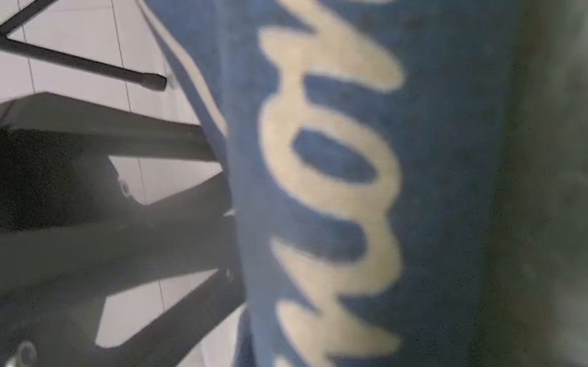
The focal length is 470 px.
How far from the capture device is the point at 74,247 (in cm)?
13.8

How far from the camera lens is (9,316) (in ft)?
0.421

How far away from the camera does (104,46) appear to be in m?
0.782

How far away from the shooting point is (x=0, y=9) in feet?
2.474

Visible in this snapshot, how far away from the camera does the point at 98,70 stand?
0.550 m

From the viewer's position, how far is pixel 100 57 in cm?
78.3

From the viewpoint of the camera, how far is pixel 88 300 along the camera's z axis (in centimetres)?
13.8

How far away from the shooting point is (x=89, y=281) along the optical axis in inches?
5.39
